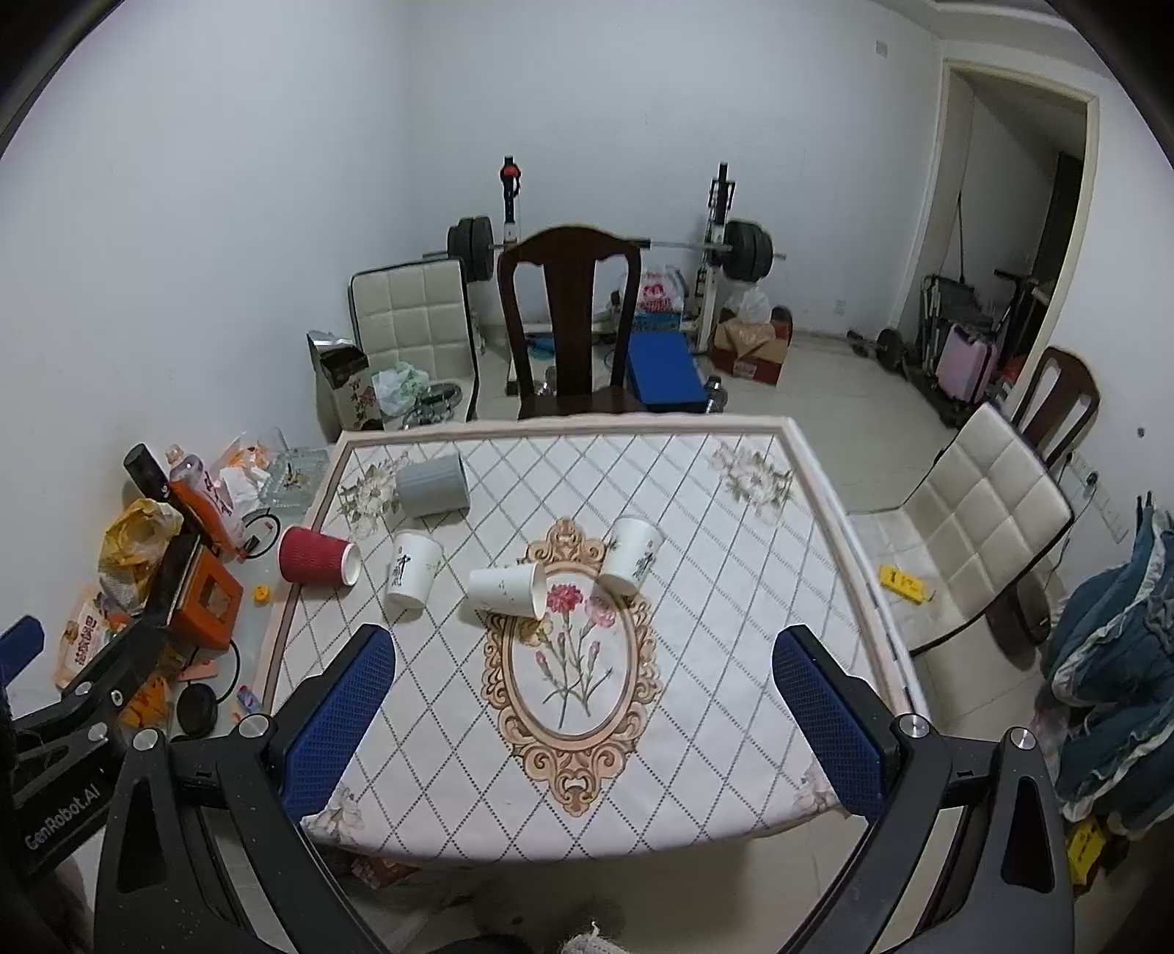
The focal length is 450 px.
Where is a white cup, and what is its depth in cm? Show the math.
Position in the image: (505, 589)
Edges: (466, 583), (547, 592)
Span in pixels = sqrt((547 - 466)**2 + (592 - 583)**2) = 81 px
Physical span ~ 10.6 cm
Depth = focal length * physical span / span in pixels = 450 * 10.6 / 81 = 58.9 cm
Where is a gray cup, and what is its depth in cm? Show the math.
Position in the image: (434, 486)
Edges: (428, 460), (435, 516)
Span in pixels = sqrt((435 - 428)**2 + (516 - 460)**2) = 56 px
Physical span ~ 8.6 cm
Depth = focal length * physical span / span in pixels = 450 * 8.6 / 56 = 69.1 cm
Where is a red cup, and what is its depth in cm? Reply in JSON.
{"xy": [316, 556], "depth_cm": 55.6}
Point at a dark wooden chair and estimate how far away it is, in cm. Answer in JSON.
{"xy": [569, 323], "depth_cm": 131.0}
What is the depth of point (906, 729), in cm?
6.2
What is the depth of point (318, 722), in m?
0.072
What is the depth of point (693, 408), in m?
1.796
